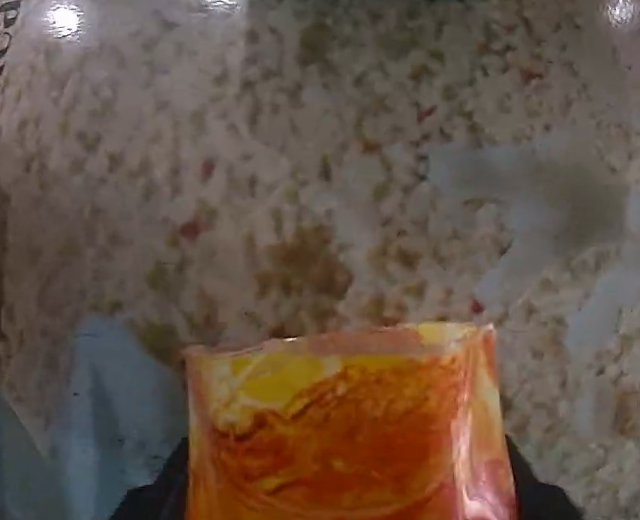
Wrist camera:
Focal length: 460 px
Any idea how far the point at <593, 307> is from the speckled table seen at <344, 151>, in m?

0.076 m.

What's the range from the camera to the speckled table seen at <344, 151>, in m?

0.111 m.

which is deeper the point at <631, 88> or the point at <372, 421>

The point at <631, 88>.

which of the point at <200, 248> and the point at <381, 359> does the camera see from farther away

The point at <200, 248>.

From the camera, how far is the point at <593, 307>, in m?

0.106 m.

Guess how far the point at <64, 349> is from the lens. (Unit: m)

0.114 m.

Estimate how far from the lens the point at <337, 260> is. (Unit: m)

0.110 m.

